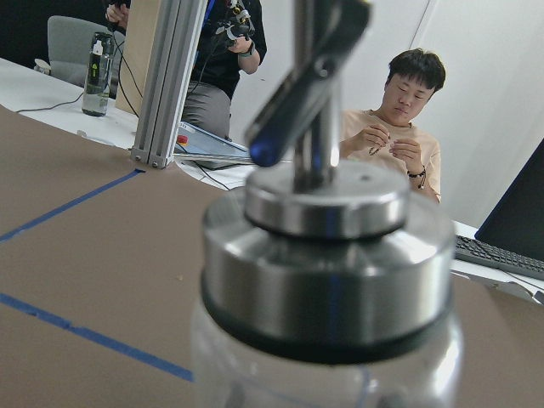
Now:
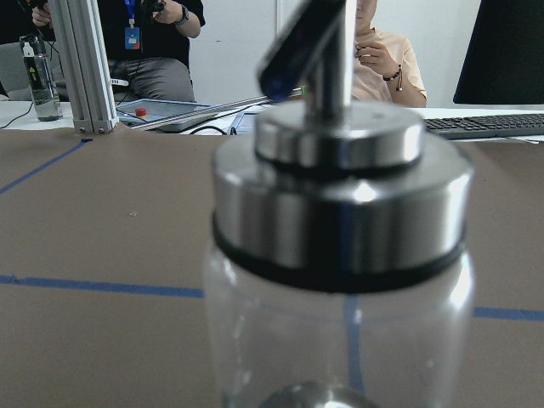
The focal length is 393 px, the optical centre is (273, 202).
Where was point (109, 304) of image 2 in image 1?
[156, 384]
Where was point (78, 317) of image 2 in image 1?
[128, 391]
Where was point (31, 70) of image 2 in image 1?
[94, 66]
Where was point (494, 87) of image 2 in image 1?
[514, 237]
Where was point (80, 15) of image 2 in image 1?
[176, 64]
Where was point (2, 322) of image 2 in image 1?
[60, 376]
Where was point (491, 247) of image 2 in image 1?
out of view
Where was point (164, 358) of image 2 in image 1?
out of view
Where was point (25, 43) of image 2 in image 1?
[98, 41]
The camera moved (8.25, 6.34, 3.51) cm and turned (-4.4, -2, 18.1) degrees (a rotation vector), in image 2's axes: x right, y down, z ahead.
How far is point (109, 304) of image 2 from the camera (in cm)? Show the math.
Same point in image 1: (156, 384)
Lens distortion: small
Without the rotation = (156, 384) rotated by (4.4, 2, -18.1) degrees = (229, 372)
Shift in x = 229 - 109 = 120 px
Pixels from centre = 229 - 273 = -44 px
Depth = (focal length * move right - pixels from centre * move ahead) / shift = (393 * 8.25 - (-44) * 3.51) / 120 = (3242.25 - (-154.44)) / 120 = 3396.69 / 120 = 28.3 cm
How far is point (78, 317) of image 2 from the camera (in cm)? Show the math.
Same point in image 1: (128, 391)
Lens distortion: small
Without the rotation = (128, 391) rotated by (4.4, 2, -18.1) degrees = (206, 385)
Shift in x = 206 - 78 = 128 px
Pixels from centre = 206 - 273 = -67 px
Depth = (focal length * move right - pixels from centre * move ahead) / shift = (393 * 8.25 - (-67) * 3.51) / 128 = (3242.25 - (-235.17)) / 128 = 3477.42 / 128 = 27.2 cm
